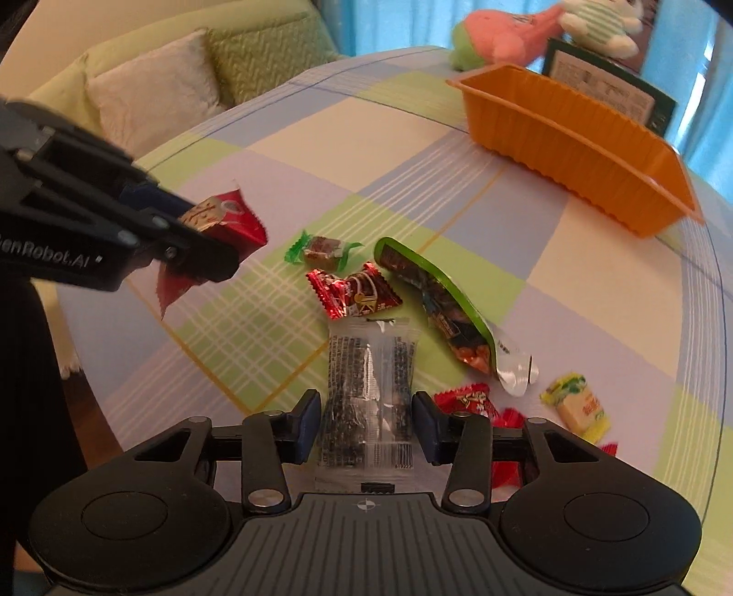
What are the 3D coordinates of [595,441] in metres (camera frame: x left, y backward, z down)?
(-0.118, -0.138, 0.064)

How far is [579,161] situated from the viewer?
227 mm

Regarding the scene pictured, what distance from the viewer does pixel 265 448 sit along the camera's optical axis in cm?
7.5

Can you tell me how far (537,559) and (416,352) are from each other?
141 mm

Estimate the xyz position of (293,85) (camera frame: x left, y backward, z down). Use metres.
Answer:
(0.101, -0.397, -0.325)

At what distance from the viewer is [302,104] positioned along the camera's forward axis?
0.355 meters

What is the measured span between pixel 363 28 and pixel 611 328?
1.362 metres

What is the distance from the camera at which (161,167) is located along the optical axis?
28.5 centimetres

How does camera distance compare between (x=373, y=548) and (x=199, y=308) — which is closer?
(x=373, y=548)

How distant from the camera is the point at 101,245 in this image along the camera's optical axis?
0.075 metres

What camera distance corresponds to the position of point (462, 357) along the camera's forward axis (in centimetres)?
16.0

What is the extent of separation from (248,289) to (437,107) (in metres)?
0.329

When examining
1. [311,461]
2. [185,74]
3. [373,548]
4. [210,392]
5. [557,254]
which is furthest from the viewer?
[185,74]

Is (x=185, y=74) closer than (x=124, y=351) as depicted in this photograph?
No

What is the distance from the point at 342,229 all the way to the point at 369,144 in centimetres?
12.5

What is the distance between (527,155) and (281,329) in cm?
25.9

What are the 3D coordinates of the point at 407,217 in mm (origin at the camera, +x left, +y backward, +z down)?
(-30, -237, -70)

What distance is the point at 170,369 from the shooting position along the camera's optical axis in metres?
0.167

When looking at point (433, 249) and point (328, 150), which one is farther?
point (328, 150)

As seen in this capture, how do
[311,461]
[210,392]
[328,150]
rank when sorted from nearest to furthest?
[311,461]
[210,392]
[328,150]

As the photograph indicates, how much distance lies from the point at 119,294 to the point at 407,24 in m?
1.200

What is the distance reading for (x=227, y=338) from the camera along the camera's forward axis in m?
0.180

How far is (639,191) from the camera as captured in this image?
0.202 meters
